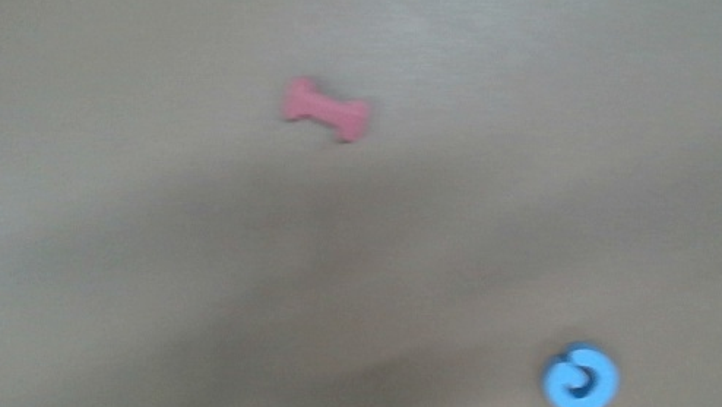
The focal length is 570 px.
Tell me the distance from the viewpoint to the loose round blue letter. Measure in cm. -> about 25.9 cm
I need the width of the loose round blue letter. Measure in cm. -> about 3.4 cm
